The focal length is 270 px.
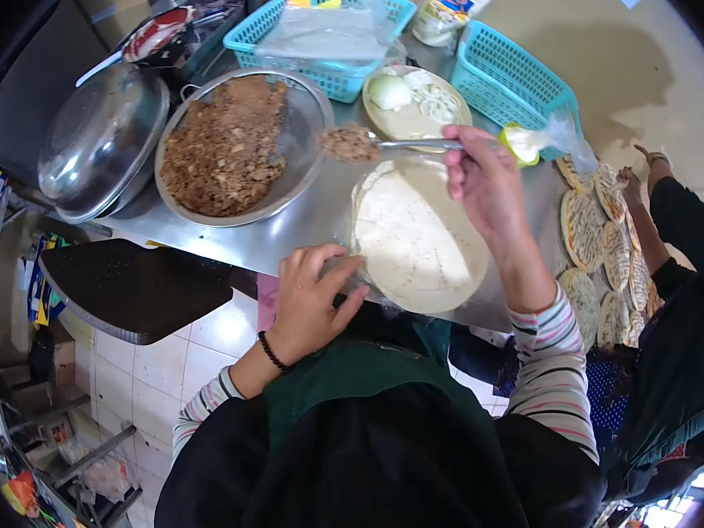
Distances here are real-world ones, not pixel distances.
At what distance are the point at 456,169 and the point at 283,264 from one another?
202 mm

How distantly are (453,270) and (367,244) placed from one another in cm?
11.3

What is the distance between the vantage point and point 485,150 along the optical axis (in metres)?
0.208

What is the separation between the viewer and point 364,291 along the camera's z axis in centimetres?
29.7

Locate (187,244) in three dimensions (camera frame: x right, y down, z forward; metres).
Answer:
(-0.238, -0.030, 0.338)

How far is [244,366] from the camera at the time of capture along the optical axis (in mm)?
285

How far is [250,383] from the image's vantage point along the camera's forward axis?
0.269 metres

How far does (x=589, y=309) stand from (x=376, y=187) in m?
0.556

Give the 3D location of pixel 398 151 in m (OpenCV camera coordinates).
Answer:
(0.064, -0.156, 0.347)

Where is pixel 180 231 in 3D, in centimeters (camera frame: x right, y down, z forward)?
(-25.2, -4.9, 33.9)

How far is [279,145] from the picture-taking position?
305 millimetres

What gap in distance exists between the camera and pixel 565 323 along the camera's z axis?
0.785 ft

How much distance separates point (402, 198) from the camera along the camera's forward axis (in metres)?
0.323

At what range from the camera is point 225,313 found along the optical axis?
3.224 feet

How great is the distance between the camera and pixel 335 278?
27.2 centimetres
